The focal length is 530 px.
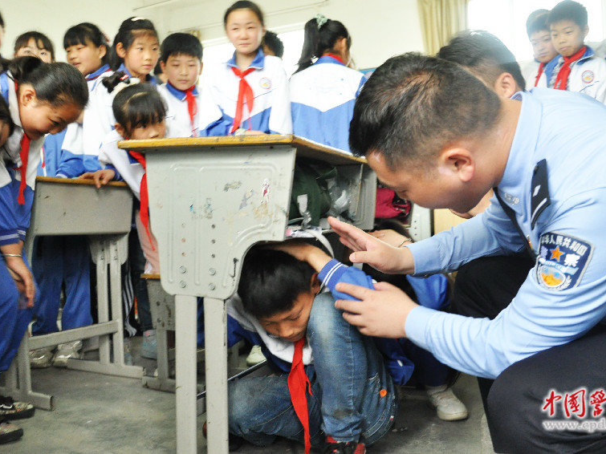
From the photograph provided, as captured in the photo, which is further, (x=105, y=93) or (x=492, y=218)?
(x=105, y=93)

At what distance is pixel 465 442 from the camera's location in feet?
4.78

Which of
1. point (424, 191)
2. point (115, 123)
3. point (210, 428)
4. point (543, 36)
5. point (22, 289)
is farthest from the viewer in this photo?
point (543, 36)

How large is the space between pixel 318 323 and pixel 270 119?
1.44 metres

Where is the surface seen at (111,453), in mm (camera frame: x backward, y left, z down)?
(-1359, 499, 592)

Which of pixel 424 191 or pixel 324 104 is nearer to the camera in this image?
pixel 424 191

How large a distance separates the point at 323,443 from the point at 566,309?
2.67 feet

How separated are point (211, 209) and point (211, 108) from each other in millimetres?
1440

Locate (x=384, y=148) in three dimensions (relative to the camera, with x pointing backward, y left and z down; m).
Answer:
(-0.90, -0.14, -0.13)

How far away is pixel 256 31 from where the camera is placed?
254 centimetres

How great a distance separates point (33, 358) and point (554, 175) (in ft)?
7.58

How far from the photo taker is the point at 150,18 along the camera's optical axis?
7487 millimetres

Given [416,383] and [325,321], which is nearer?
[325,321]

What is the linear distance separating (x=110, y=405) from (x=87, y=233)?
0.63 metres

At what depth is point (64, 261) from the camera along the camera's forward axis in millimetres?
2281

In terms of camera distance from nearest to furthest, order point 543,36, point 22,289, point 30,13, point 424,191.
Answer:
1. point 424,191
2. point 22,289
3. point 543,36
4. point 30,13

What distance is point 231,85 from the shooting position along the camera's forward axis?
2.53 m

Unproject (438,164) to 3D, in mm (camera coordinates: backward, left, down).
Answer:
(-875, -222, -103)

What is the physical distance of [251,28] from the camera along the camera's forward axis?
2.53 meters

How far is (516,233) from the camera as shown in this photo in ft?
4.13

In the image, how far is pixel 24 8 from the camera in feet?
17.5

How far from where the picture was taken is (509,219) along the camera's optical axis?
1243 mm

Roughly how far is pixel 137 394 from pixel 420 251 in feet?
3.87
